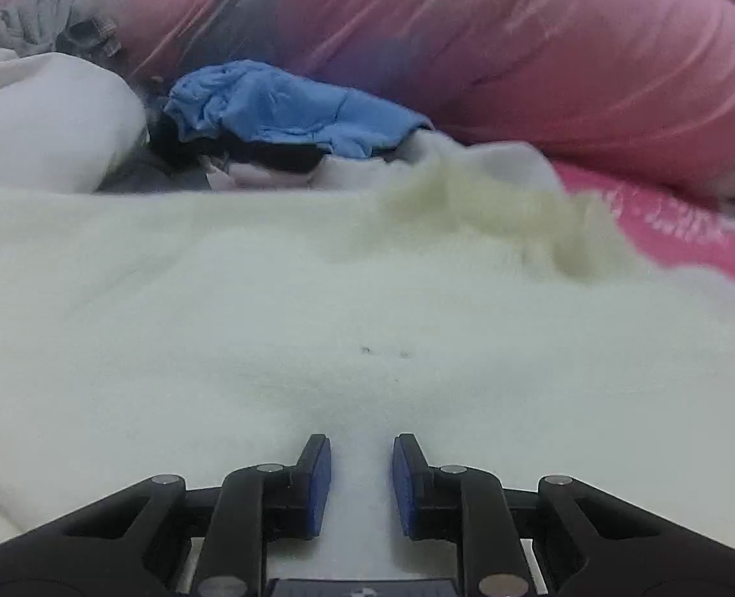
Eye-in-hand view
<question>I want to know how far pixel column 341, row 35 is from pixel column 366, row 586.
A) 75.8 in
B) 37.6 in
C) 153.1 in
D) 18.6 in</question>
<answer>D</answer>
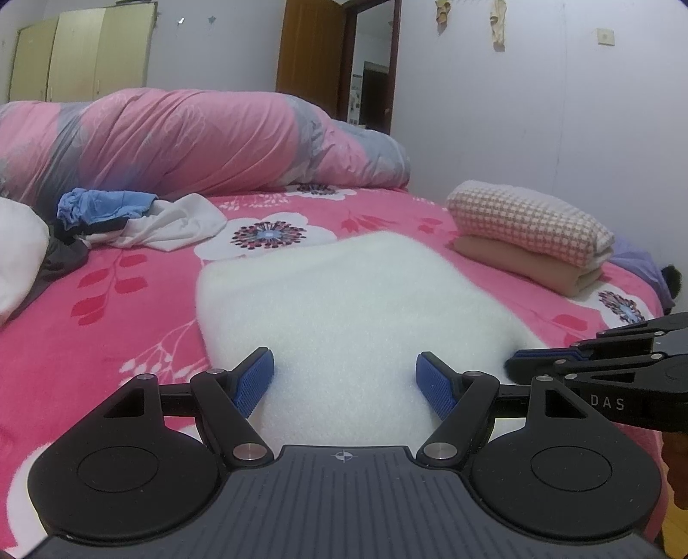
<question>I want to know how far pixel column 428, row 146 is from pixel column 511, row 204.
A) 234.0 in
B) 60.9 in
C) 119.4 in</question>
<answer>B</answer>
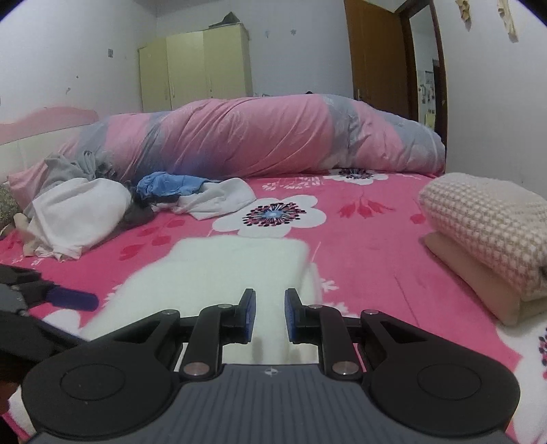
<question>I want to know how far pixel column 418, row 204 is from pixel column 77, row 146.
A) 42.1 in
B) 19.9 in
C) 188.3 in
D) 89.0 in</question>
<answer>A</answer>
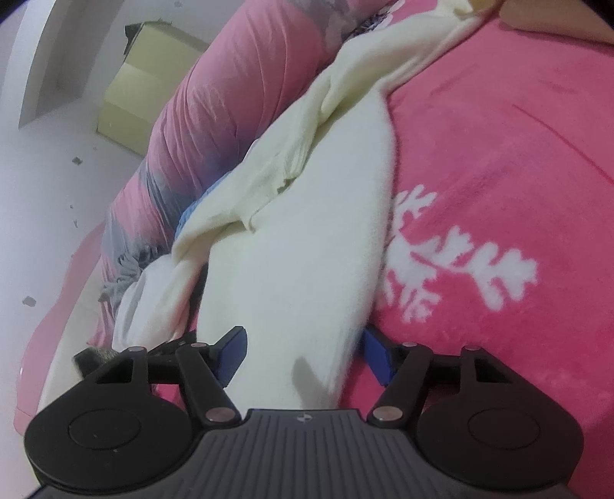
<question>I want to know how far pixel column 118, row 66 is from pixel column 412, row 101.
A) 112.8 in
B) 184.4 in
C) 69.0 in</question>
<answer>A</answer>
